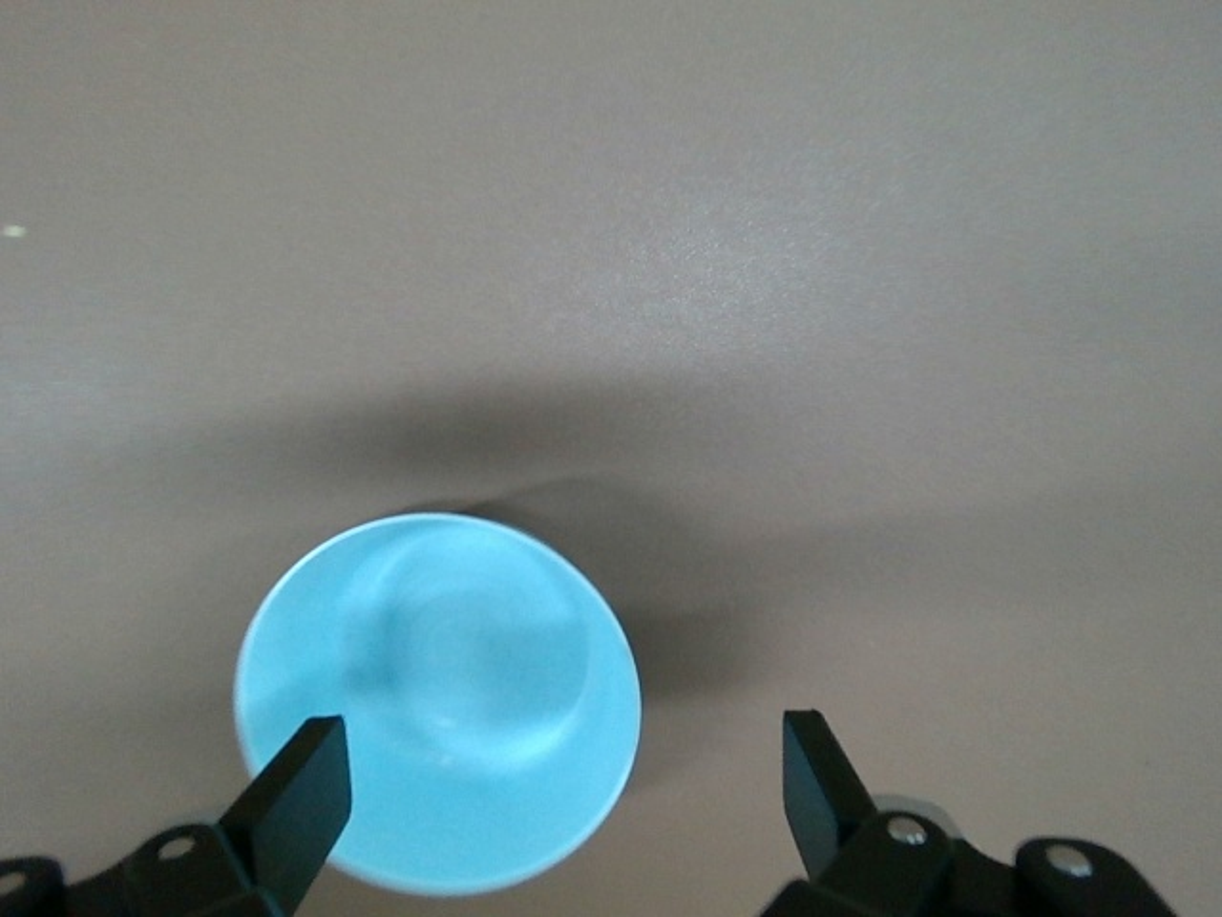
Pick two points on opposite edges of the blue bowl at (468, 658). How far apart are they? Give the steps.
True size ~ 12.2 cm
Edge pixels: (310, 554), (574, 849)
Size in the image = sqrt((574 - 310)**2 + (849 - 554)**2) = 396 px
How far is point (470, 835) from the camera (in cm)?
24.8
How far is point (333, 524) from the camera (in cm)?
25.8
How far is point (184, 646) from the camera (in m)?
0.266
